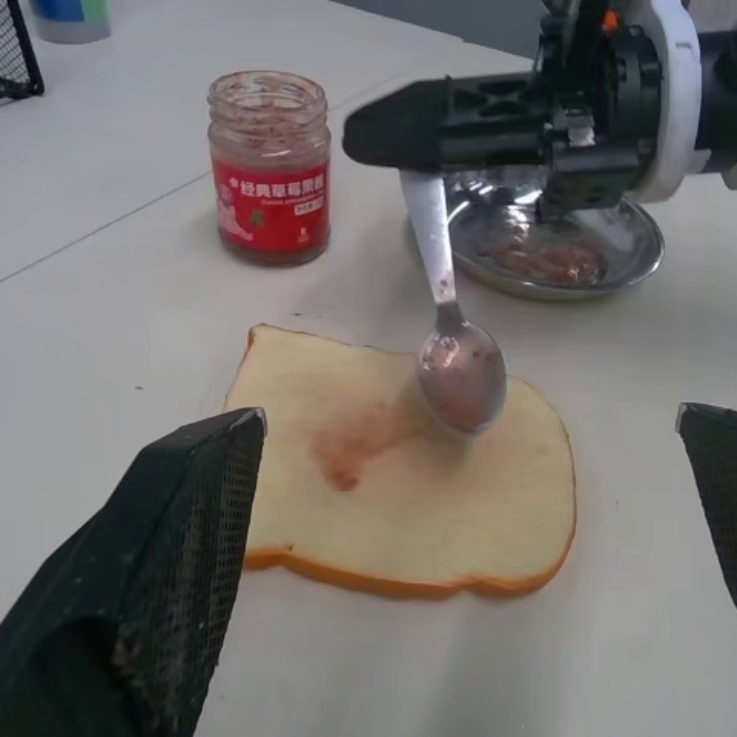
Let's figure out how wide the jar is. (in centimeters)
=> 5.4
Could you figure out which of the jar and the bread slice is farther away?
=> jar
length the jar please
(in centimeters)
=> 9.1
